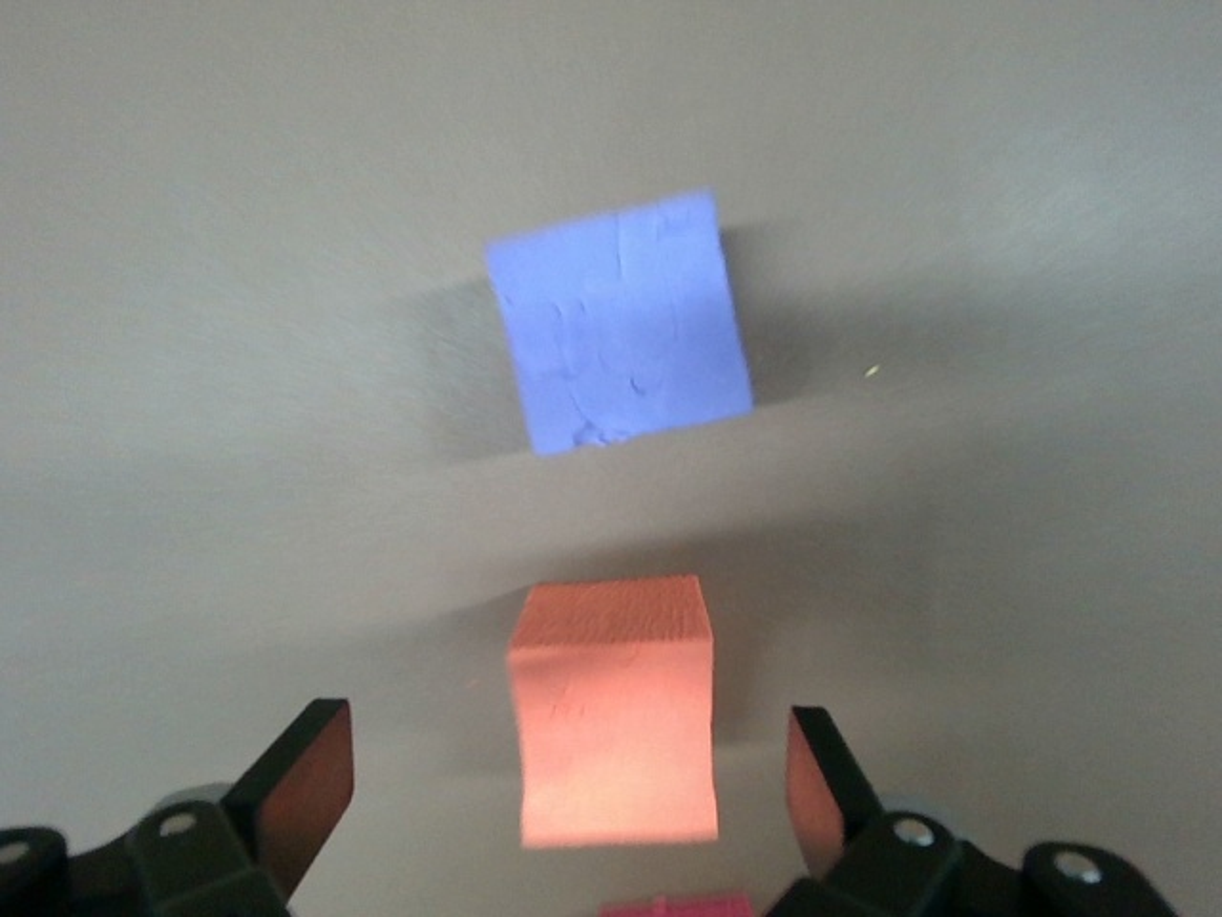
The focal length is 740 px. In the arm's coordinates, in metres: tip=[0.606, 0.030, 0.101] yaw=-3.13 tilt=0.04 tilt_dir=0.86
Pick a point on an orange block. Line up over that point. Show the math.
Orange block: at (608, 658)
Where the gripper would land: (583, 673)
Gap right in the image ≈ 0.007 m
Gap up in the image ≈ 0.004 m
Image right, in the arm's axes = (cos(yaw), sin(yaw)) = (cos(-3.13), sin(-3.13)) = (-1.000, -0.012)
Image up, in the arm's axes = (-sin(yaw), cos(yaw)) = (0.012, -1.000)
Move = gap right × image right + gap up × image up = 0.007 × (-1.000, -0.012) + 0.004 × (0.012, -1.000) = (-0.007, -0.004) m
Goal = tip + move = (0.606, 0.030) + (-0.007, -0.004) = (0.599, 0.026) m
Distance to move = √((-0.007)² + (-0.004)²) = 0.008 m
Lined up to begin with (within 0.02 m)? 0.008 < 0.02, so yes
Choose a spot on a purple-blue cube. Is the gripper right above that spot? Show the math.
Purple-blue cube: at (617, 306)
Where the gripper would land: (583, 673)
Gap right in the image ≈ 0.011 m
Gap up in the image ≈ 0.100 m
Image right, in the arm's axes = (cos(yaw), sin(yaw)) = (cos(-3.13), sin(-3.13)) = (-1.000, -0.012)
Image up, in the arm's axes = (-sin(yaw), cos(yaw)) = (0.012, -1.000)
Move = gap right × image right + gap up × image up = 0.011 × (-1.000, -0.012) + 0.100 × (0.012, -1.000) = (-0.010, -0.100) m
Goal = tip + move = (0.606, 0.030) + (-0.010, -0.100) = (0.596, -0.070) m
Distance to move = √((-0.010)² + (-0.100)²) = 0.100 m
Lined up (within 0.02 m)? 0.100 ≥ 0.02, so no
